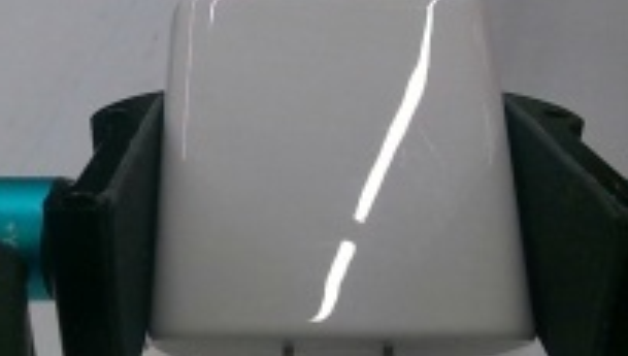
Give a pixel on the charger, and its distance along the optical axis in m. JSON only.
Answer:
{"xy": [332, 171], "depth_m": 0.094}

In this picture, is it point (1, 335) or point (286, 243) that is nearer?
point (1, 335)

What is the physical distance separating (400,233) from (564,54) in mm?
232

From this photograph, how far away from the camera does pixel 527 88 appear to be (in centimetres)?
28.4

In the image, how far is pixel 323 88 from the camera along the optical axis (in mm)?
98

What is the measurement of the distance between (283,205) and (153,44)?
0.850 feet

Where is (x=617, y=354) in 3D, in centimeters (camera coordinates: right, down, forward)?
(3.4, 2.0, 7.9)

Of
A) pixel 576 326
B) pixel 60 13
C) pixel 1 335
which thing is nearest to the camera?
pixel 1 335

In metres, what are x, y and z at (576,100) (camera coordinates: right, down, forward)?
(0.105, -0.031, 0.276)

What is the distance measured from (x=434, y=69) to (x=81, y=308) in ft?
0.192

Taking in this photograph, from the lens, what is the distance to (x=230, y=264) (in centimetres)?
9.1

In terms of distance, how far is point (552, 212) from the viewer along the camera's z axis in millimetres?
87

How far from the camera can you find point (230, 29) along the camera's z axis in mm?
104

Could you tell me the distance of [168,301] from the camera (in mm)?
90

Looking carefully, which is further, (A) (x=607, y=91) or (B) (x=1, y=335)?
(A) (x=607, y=91)

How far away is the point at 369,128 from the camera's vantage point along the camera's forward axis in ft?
0.315

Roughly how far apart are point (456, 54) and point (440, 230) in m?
0.027

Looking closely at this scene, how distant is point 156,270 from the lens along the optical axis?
0.092m
